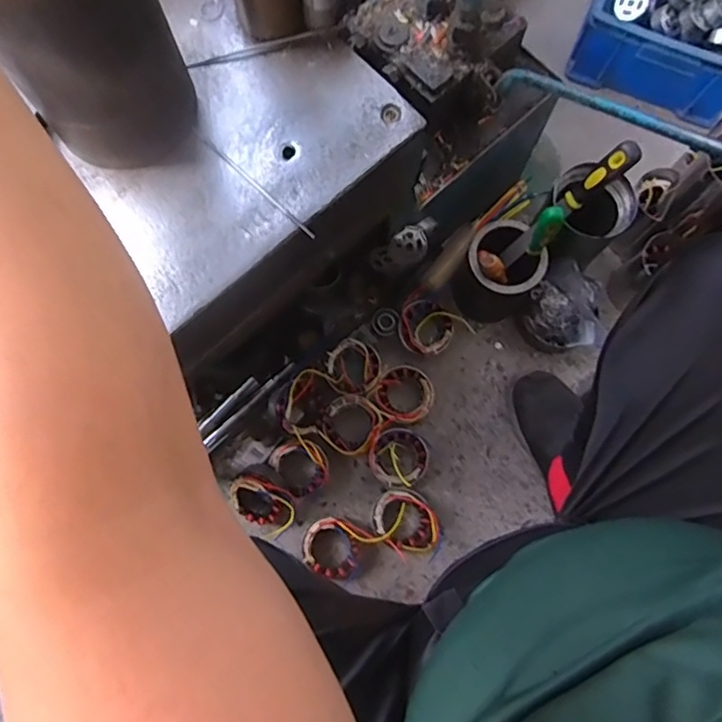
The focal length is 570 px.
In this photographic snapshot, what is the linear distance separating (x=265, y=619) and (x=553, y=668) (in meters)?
0.23

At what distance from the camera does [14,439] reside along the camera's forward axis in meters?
0.16

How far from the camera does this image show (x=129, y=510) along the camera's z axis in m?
0.17

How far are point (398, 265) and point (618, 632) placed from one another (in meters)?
0.50

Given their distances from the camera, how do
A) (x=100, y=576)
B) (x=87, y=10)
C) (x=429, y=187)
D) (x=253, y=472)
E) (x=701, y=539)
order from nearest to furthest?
(x=100, y=576)
(x=87, y=10)
(x=701, y=539)
(x=429, y=187)
(x=253, y=472)

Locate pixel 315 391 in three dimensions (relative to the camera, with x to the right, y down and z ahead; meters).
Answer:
(-0.070, 0.047, 0.874)

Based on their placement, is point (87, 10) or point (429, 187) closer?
point (87, 10)

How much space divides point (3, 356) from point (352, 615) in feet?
1.34

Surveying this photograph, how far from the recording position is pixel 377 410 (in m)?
0.87

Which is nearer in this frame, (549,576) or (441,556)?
(549,576)

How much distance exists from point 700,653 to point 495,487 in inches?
23.69

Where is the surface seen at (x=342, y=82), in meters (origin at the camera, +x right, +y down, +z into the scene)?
(-0.017, -0.266, 0.540)

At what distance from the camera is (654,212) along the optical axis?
34.55 inches

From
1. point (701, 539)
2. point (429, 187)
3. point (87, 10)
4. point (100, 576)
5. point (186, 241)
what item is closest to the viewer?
point (100, 576)

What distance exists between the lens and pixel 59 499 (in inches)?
6.16

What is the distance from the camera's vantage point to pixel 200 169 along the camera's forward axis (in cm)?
51.8

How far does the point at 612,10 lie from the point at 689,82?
175 mm

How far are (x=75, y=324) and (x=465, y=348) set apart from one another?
0.80 meters

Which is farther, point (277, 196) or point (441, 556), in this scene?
point (441, 556)

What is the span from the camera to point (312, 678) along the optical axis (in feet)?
0.61

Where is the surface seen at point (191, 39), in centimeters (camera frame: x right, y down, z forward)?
(-16.4, -31.1, 54.8)

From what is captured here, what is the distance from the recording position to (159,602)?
0.16 metres

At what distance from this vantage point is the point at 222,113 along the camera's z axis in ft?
1.74
